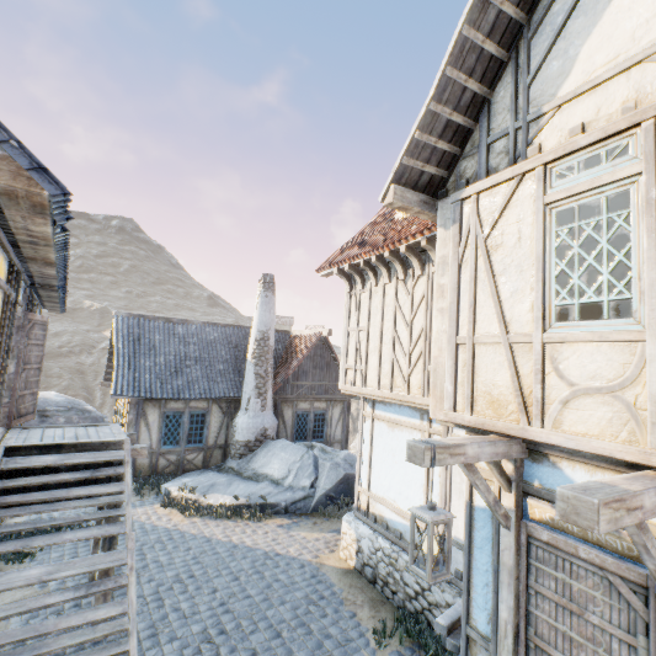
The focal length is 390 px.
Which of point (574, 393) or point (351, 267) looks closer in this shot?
point (574, 393)

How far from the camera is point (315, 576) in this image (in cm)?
874

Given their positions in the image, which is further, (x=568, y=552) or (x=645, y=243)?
(x=568, y=552)

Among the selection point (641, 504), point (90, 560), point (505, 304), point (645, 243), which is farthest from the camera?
point (90, 560)

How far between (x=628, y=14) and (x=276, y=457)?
1409cm

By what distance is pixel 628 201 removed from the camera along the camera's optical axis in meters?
3.27

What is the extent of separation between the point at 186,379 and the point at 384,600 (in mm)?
10590

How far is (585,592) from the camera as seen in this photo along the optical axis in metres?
3.45

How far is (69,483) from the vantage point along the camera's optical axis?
271 inches

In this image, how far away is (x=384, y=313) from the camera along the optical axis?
27.5ft

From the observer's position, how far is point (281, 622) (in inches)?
284

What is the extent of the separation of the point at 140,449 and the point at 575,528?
6920 millimetres

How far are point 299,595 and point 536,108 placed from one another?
9202mm

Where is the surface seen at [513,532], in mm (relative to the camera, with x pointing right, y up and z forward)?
(1951, -2127, 4034)

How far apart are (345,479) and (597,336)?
11000 mm

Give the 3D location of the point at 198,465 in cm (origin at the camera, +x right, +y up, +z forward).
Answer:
(-491, -529, 1565)

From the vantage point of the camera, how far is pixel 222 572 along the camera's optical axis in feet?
28.8

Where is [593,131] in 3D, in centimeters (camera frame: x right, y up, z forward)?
(253, 187, 354)

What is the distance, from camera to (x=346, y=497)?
12775mm

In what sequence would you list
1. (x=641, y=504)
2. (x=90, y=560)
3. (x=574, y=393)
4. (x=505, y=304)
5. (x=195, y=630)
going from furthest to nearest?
(x=195, y=630), (x=90, y=560), (x=505, y=304), (x=574, y=393), (x=641, y=504)

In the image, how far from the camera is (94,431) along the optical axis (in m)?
8.02

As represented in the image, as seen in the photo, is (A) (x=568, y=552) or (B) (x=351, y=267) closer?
(A) (x=568, y=552)

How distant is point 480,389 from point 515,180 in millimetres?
2430
